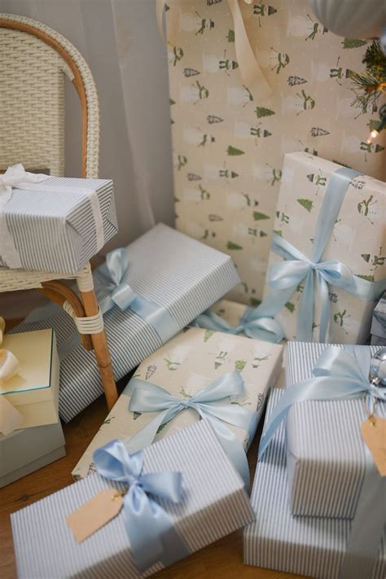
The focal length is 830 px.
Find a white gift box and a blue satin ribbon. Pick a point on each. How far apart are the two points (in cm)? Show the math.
White gift box: pixel (191, 378), depth ≈ 128.3 cm
Blue satin ribbon: pixel (204, 408), depth ≈ 121.7 cm
Difference across the image ≈ 4.2 cm
Depth difference = 128.3 - 121.7 = 6.6 cm
Distance = sqrt(difference across the image^2 + depth difference^2) = sqrt(4.2^2 + 6.6^2) = 7.8 cm
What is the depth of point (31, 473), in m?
1.27
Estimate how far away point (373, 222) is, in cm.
121.8
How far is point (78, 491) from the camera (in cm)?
109.6
